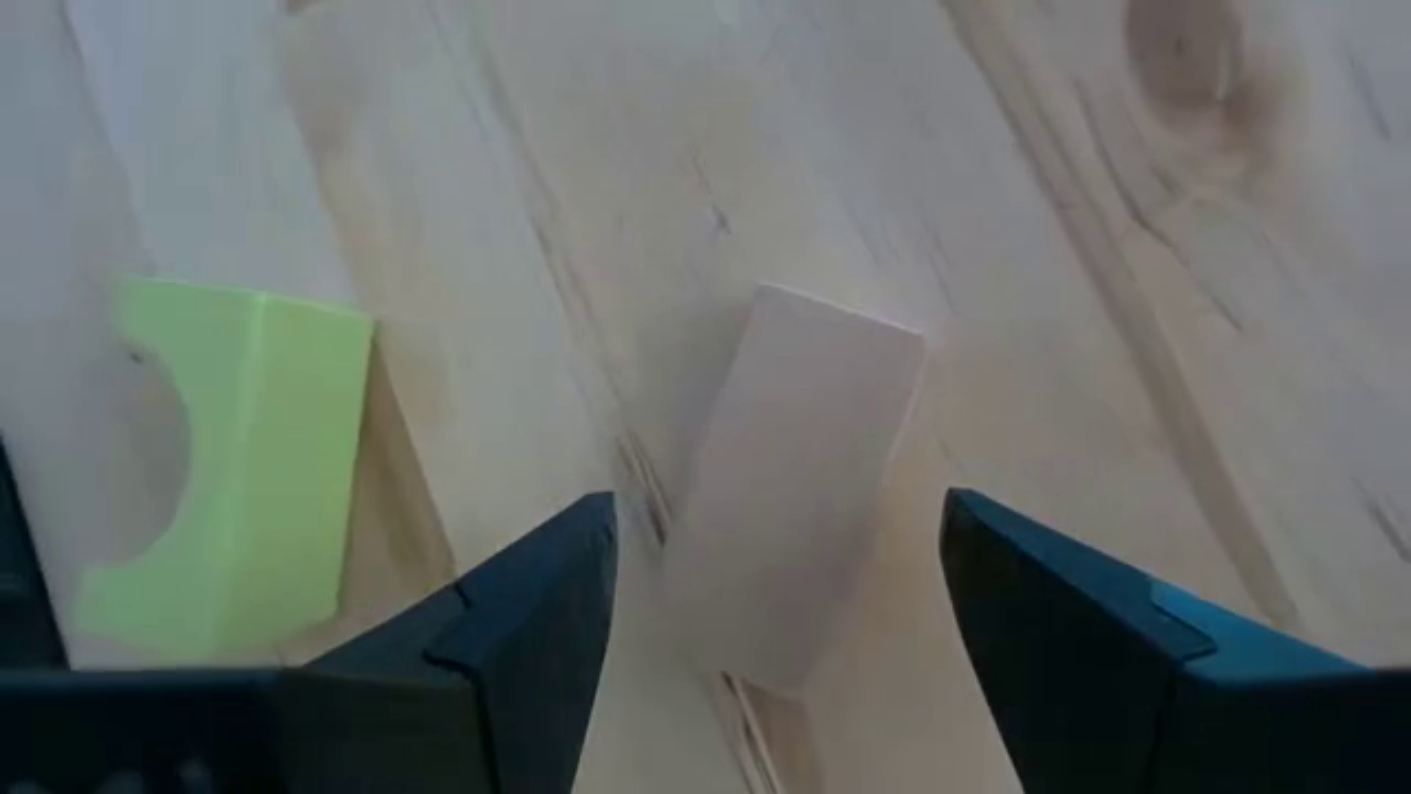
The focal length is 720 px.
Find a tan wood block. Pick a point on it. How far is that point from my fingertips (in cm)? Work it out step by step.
Where the fingertips would meet: at (789, 521), depth ≈ 10.9 cm
Tan wood block: at (788, 484), depth ≈ 11.5 cm
Ahead = object depth - fingertip depth = 11.5 - 10.9 = 0.6 cm
Right of the fingertips ≈ 0.0 cm
Down from the fingertips ≈ -0.5 cm
Distance = sqrt(ahead^2 + right^2 + down^2) = sqrt(0.6^2 + 0.0^2 + (-0.5)^2) = 0.8 cm
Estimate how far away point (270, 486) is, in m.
0.123
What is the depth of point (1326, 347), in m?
0.113
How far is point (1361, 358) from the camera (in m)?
0.112
